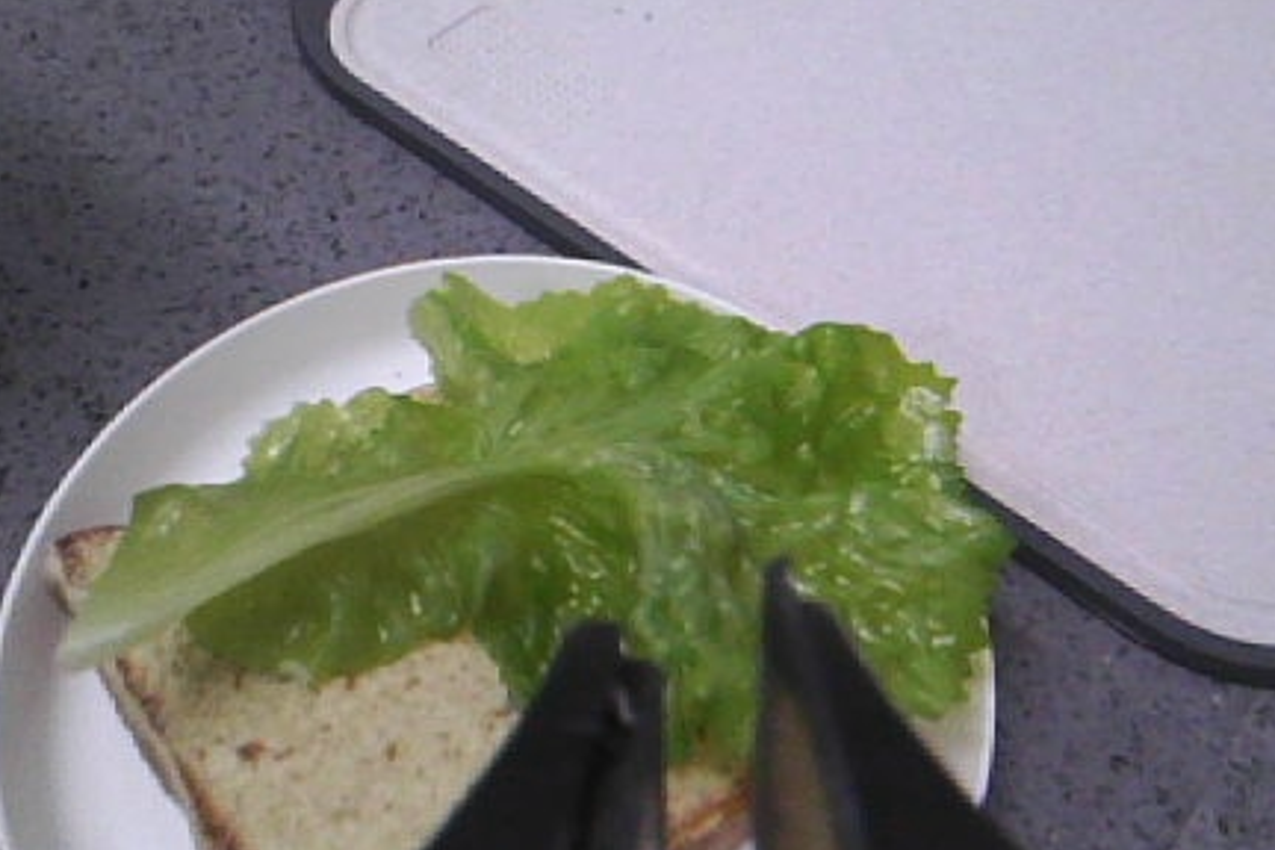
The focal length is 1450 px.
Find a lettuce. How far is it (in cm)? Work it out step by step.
Pixel: (621, 447)
Edges: (248, 455), (995, 570)
Apparent span = √((995 - 248)² + (570 - 455)²) = 756 px
Physical span ≈ 13.9 cm
Distance from the camera = focal length × physical span / apparent span = 1450 × 13.9 / 756 = 26.7 cm
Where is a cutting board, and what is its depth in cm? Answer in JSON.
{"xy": [807, 36], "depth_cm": 41.6}
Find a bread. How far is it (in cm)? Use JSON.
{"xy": [314, 789], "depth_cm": 24.6}
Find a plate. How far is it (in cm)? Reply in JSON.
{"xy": [90, 833], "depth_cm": 25.6}
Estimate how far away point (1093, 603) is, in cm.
31.0
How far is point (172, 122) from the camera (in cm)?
37.8
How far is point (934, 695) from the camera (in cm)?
26.0
